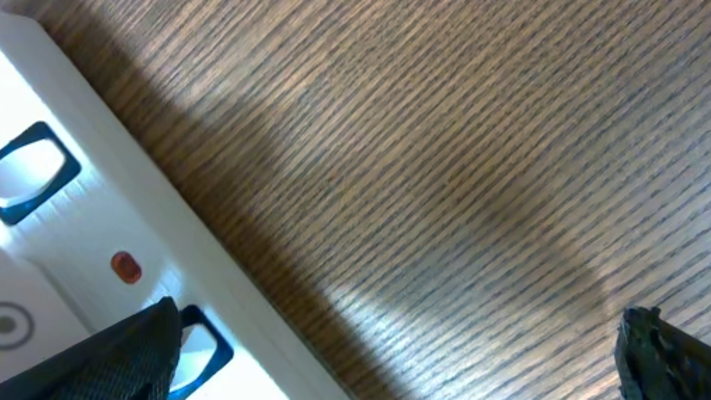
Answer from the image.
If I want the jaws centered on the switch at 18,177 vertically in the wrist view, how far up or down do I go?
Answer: up: 26 mm
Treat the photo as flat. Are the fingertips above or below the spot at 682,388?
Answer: above
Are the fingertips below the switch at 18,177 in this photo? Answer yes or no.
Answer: yes
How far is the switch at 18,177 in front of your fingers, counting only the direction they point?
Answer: 17 mm
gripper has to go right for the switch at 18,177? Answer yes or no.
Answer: no
